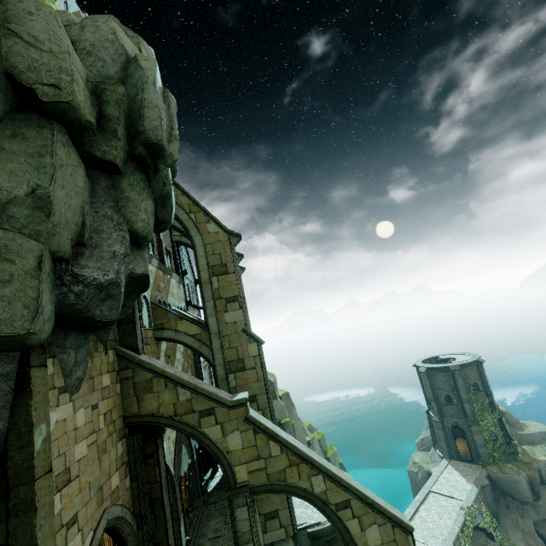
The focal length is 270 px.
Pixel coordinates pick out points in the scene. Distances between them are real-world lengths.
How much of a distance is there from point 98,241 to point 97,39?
23.8 feet

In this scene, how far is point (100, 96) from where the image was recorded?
808 centimetres

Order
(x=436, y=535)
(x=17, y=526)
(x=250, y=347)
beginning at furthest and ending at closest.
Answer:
(x=436, y=535) > (x=250, y=347) > (x=17, y=526)

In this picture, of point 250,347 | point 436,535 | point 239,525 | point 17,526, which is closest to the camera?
point 17,526

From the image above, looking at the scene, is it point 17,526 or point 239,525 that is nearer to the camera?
point 17,526

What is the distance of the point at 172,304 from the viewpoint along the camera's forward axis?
1948 centimetres

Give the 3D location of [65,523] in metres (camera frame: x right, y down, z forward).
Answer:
(-4.94, 5.96, 6.50)

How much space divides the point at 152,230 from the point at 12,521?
26.0 feet

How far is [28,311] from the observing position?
19.1ft

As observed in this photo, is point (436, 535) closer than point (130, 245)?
No

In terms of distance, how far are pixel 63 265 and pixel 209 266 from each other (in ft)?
28.3

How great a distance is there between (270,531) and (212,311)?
36.0ft

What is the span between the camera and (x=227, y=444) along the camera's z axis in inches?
395

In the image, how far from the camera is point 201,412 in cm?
1020

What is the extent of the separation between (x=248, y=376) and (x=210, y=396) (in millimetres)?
4608

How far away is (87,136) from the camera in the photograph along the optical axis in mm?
7723

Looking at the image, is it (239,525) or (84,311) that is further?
(239,525)

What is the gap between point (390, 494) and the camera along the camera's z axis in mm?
37938

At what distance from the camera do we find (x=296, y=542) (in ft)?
43.5

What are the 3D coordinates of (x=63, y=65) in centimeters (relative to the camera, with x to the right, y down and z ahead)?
(-507, -503, 661)

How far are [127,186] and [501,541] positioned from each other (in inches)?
1532

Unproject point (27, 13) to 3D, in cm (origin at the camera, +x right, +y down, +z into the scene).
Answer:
(-569, -602, 633)

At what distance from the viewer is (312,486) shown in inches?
392
